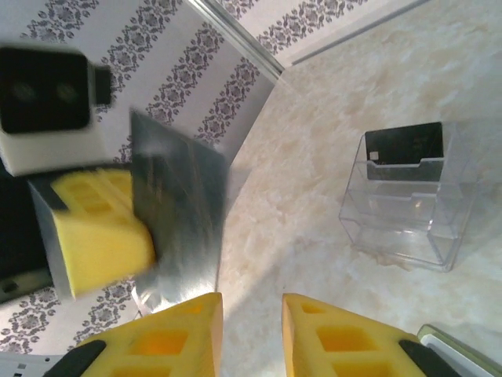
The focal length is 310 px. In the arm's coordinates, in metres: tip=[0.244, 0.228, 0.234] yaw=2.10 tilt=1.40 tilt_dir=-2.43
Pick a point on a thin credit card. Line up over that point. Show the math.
Thin credit card: pixel (176, 204)
Going straight down, the gripper lands: below the image
Error right in the image ≈ -0.003 m
Error up in the image ≈ 0.027 m
Image right, in the arm's axes = (cos(yaw), sin(yaw)) = (cos(2.10), sin(2.10)) = (-0.505, 0.863)
Image up, in the arm's axes = (-sin(yaw), cos(yaw)) = (-0.863, -0.505)
Move = error right · image right + error up · image up = -0.003 · (-0.505, 0.863) + 0.027 · (-0.863, -0.505) = (-0.022, -0.016) m
Goal = tip + move = (0.244, 0.228) + (-0.022, -0.016) = (0.222, 0.212) m
Distance to move = √((-0.022)² + (-0.016)²) = 0.027 m
Lined up to begin with (within 0.02 m)? 0.027 ≥ 0.02, so no
